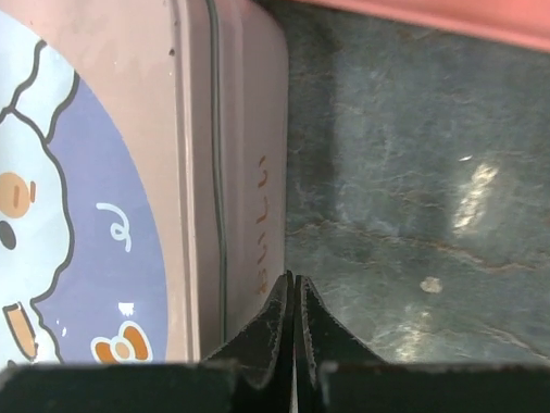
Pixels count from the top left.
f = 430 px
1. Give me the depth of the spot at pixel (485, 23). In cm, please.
13.4 cm
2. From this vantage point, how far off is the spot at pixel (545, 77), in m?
0.136 m
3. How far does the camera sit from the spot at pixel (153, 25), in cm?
10.1 cm
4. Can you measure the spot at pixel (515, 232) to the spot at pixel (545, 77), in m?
0.053 m
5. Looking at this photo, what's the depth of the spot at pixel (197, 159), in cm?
10.8 cm
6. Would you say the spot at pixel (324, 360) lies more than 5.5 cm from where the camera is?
yes
